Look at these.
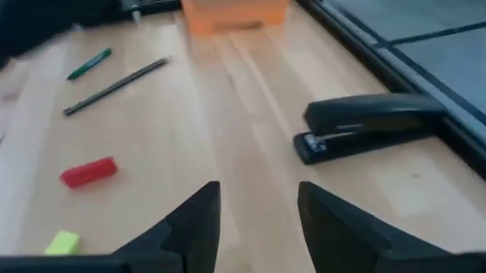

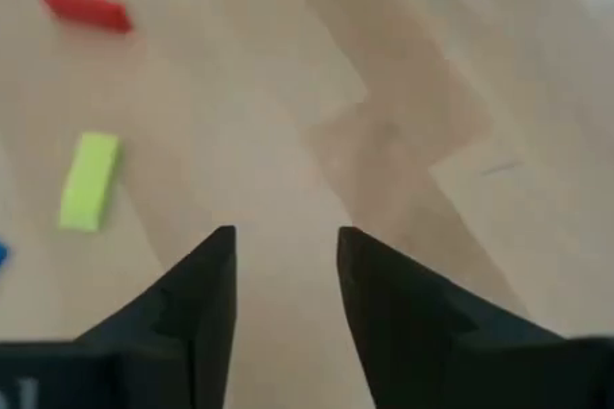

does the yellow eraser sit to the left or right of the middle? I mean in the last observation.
left
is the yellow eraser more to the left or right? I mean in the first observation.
left
